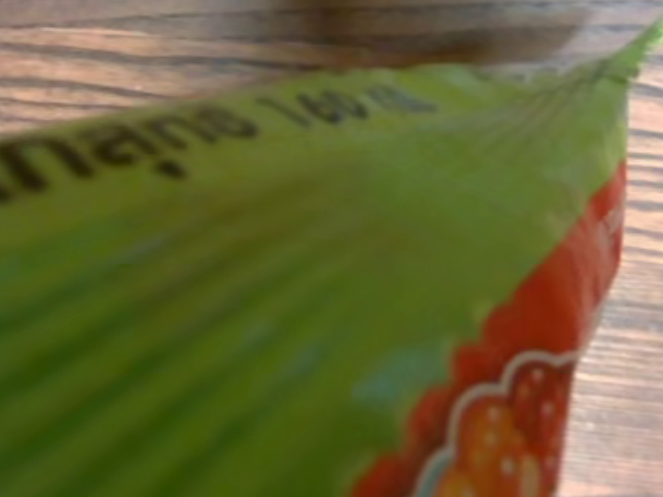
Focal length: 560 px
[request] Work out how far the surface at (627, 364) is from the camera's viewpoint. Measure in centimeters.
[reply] 18.8 cm
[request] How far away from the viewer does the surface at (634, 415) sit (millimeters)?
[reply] 199 mm
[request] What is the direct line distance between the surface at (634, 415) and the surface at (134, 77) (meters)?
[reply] 0.204 m
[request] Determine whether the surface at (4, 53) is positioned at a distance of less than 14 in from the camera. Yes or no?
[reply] yes
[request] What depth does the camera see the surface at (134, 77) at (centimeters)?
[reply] 16.2 cm
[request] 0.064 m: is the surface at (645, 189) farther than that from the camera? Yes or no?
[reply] yes
